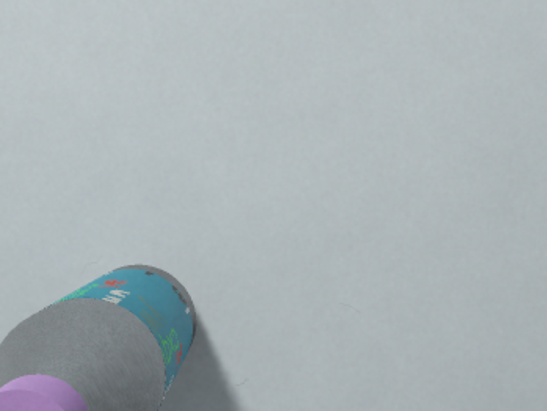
<question>Which has the larger distance to the camera, the bottle at (79, 381) or pixel (276, 168)?
[A] the bottle at (79, 381)
[B] pixel (276, 168)</question>
<answer>B</answer>
<question>Please give distance of pixel (207, 391) from pixel (276, 168).
[A] 18.3 centimetres
[B] 7.3 centimetres
[C] 11.6 centimetres</question>
<answer>C</answer>
<question>please estimate depth for pixel (80, 261)
[A] 46.4 centimetres
[B] 21.3 centimetres
[C] 31.4 centimetres
[D] 14.4 centimetres</question>
<answer>C</answer>
<question>What's the distance from my viewpoint to pixel (546, 383)?
[A] 17.4 centimetres
[B] 31.5 centimetres
[C] 9.6 centimetres
[D] 57.0 centimetres</question>
<answer>B</answer>
<question>distance from camera to pixel (210, 220)?
[A] 15.1 centimetres
[B] 31.3 centimetres</question>
<answer>B</answer>
